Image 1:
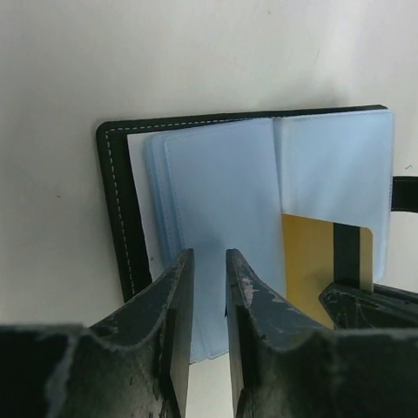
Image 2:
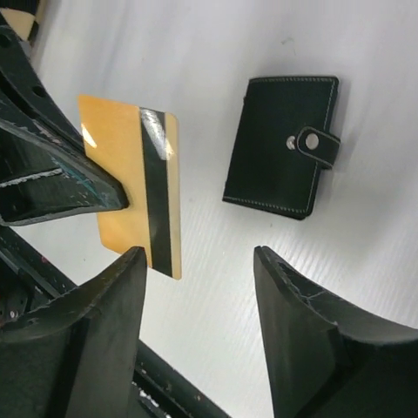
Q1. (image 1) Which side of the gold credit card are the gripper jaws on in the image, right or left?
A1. left

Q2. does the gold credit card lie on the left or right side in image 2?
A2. left

